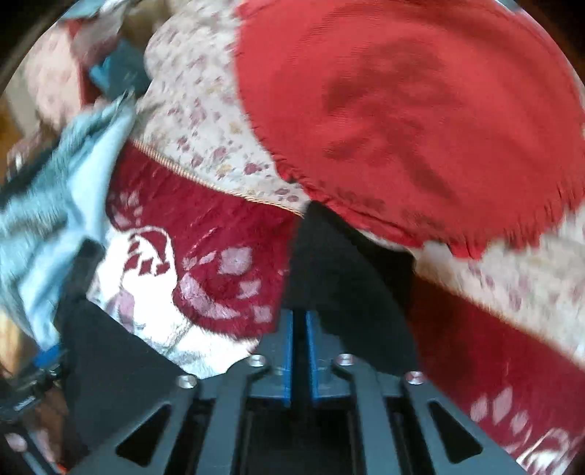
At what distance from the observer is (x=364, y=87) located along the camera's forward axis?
133 mm

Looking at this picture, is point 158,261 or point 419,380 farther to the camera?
point 158,261

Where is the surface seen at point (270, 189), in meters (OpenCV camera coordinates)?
(-0.035, -0.101, 0.311)

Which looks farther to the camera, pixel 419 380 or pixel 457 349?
pixel 457 349

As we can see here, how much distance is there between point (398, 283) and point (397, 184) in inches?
3.48

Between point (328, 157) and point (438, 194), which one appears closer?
point (438, 194)

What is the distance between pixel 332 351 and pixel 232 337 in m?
0.094

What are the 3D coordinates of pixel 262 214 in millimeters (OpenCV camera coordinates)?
(-32, -45, 223)

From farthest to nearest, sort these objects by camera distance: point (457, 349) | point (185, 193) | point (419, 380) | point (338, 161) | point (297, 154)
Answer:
point (185, 193), point (297, 154), point (338, 161), point (457, 349), point (419, 380)

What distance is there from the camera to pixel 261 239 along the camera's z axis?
0.666 ft

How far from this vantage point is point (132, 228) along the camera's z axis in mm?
274

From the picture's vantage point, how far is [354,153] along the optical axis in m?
0.181

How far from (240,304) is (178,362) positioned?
72mm

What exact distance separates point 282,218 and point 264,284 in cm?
7.2

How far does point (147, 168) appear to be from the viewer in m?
0.311

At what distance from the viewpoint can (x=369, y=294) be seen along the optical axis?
135 mm

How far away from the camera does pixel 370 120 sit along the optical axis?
0.151m

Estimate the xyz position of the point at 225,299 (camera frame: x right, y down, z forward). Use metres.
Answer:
(-0.055, 0.032, 0.173)

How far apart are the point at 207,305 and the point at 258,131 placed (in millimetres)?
202

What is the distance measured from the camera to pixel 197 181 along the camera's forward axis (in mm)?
298

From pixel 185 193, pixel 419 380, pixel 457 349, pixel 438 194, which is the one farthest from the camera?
pixel 185 193

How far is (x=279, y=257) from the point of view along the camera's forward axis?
7.62 inches

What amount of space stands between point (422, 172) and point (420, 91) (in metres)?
0.071
